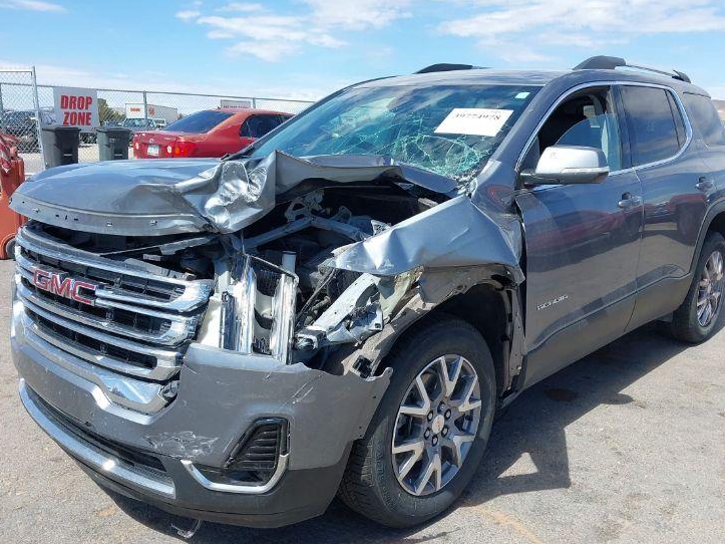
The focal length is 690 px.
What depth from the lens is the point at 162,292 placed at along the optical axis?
7.98ft

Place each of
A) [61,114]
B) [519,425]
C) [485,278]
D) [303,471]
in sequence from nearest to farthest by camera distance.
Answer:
[303,471]
[485,278]
[519,425]
[61,114]

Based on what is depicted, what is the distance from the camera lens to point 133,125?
2471 cm

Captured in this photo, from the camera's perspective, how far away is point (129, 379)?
8.10ft

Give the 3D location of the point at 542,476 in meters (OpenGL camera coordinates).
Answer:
(0.90, -1.01, -3.38)

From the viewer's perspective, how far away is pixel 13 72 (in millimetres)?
13773

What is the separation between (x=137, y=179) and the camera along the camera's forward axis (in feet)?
9.10

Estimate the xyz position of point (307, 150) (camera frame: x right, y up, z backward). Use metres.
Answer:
(-0.32, 0.70, -3.96)

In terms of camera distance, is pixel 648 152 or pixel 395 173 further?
pixel 648 152

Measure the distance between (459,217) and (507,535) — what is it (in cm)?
136

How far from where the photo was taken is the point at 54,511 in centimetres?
297

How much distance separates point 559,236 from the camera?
3.32 metres

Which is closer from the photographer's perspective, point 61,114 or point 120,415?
point 120,415

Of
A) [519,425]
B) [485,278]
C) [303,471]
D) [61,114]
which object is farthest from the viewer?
[61,114]

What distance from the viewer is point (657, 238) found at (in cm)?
422

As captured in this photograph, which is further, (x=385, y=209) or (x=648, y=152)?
(x=648, y=152)

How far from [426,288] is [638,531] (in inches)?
57.6

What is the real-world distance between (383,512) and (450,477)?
44cm

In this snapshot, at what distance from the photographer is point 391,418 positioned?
8.55 ft

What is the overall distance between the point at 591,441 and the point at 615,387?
88cm

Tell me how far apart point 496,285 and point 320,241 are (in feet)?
2.60

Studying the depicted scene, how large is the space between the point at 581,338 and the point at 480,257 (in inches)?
50.4

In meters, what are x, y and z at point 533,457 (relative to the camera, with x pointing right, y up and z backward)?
(0.90, -0.97, -3.56)
